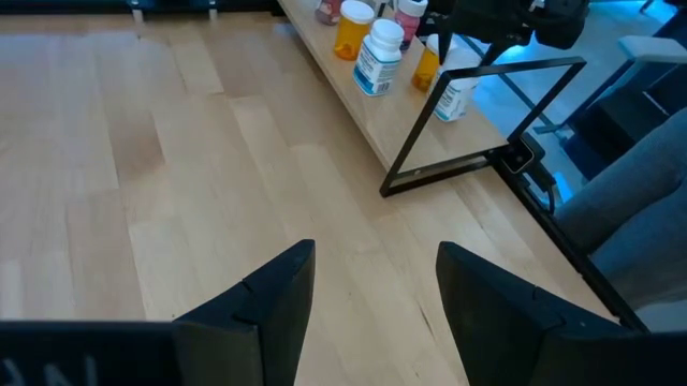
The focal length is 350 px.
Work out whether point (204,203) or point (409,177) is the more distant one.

point (409,177)

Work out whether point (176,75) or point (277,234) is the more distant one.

point (176,75)

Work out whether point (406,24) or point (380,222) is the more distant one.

point (406,24)

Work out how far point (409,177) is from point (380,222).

8.6 cm

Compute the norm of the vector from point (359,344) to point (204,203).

22.0 cm

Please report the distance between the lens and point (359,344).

32.5 cm

